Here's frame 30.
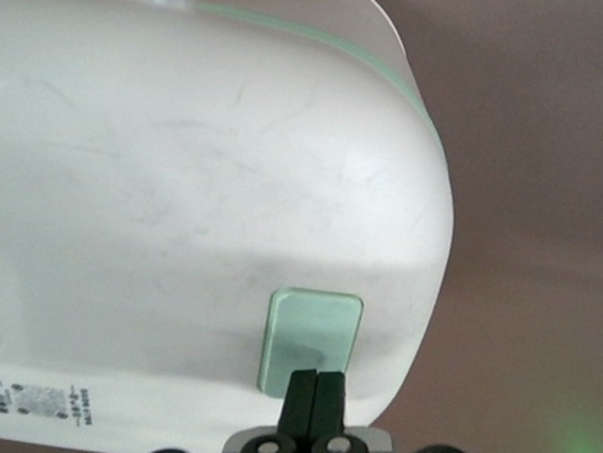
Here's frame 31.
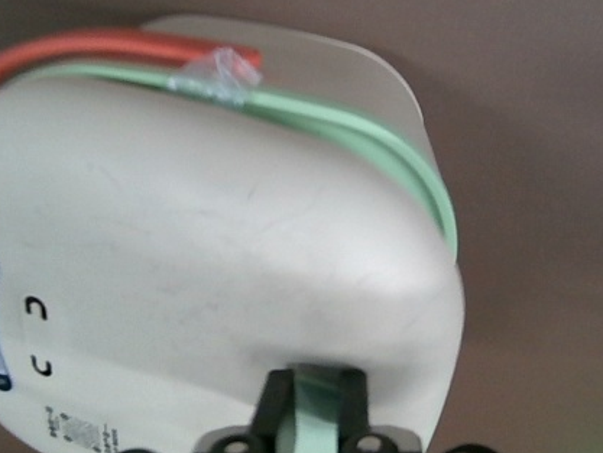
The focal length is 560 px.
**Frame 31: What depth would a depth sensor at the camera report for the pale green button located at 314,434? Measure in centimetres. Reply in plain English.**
The camera sees the pale green button located at 314,434 at a depth of 15.8 centimeters.

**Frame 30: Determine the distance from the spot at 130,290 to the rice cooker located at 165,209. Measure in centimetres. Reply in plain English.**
The straight-line distance between the spot at 130,290 and the rice cooker located at 165,209 is 2.9 centimeters.

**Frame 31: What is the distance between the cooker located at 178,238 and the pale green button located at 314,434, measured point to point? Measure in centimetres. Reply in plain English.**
Between the cooker located at 178,238 and the pale green button located at 314,434, the distance is 6.6 centimeters.

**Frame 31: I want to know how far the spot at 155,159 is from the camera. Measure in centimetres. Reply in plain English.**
The spot at 155,159 is at a depth of 15.5 centimeters.

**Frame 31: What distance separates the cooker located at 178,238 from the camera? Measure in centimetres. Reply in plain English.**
The cooker located at 178,238 has a depth from the camera of 15.5 centimeters.

